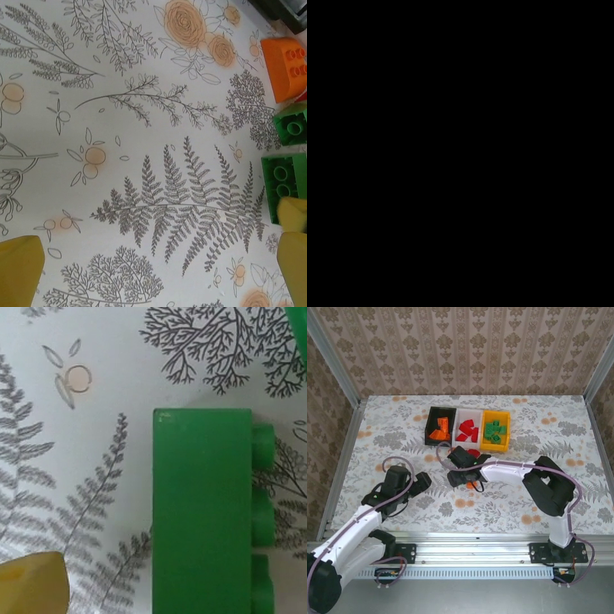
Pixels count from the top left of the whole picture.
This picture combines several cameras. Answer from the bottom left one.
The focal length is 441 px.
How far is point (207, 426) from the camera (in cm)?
8.4
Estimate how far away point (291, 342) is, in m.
0.113
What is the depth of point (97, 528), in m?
0.118
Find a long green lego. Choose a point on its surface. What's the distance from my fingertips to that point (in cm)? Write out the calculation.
Where the fingertips would meet: pixel (195, 570), depth ~ 9.3 cm
Long green lego: pixel (209, 539), depth ~ 8.4 cm
Ahead = object depth - fingertip depth = 8.4 - 9.3 = -0.9 cm
Right of the fingertips ~ 0.3 cm
Down from the fingertips ~ -1.0 cm
Distance = sqrt(ahead**2 + right**2 + down**2) = sqrt((-0.9)**2 + 0.3**2 + (-1.0)**2) = 1.4 cm
